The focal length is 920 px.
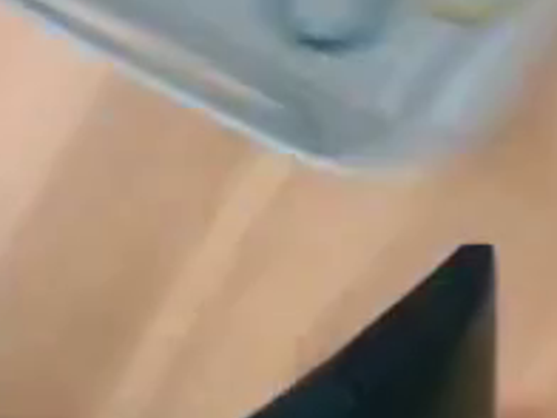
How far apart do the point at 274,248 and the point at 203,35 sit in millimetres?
57

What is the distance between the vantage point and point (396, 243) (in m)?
0.229

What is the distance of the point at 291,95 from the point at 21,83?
0.078 m

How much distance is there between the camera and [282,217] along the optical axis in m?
0.240

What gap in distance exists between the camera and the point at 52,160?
26.2 cm

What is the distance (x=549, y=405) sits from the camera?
0.217 metres

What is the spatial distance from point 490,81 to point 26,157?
4.96 inches

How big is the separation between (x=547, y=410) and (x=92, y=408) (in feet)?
0.386

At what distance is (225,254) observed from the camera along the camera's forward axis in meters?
0.245

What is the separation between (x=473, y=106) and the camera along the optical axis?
8.69 inches

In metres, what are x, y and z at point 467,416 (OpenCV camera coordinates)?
(0.017, 0.018, 0.081)

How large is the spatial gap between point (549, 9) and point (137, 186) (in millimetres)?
116

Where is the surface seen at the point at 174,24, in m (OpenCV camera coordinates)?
(-0.026, -0.048, 0.246)

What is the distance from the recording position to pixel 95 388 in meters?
0.258

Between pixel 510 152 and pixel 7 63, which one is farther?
pixel 7 63

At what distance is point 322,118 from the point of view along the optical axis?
23.2 cm

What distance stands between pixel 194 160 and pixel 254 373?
5.6 centimetres

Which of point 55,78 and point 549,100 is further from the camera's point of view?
point 55,78

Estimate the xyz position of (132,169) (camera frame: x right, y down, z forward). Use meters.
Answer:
(-0.037, -0.011, 0.255)

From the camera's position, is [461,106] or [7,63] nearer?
[461,106]

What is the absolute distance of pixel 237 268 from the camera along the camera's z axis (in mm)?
244
